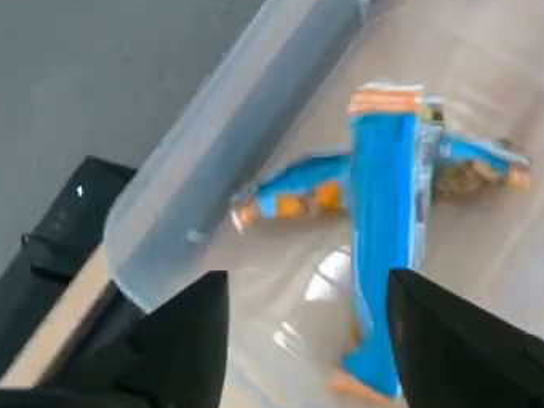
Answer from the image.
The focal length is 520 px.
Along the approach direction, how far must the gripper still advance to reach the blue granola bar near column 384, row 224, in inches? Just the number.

4

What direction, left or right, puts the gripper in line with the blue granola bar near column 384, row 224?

right

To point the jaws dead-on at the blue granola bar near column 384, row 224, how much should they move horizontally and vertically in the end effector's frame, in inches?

right by 2 and down by 1

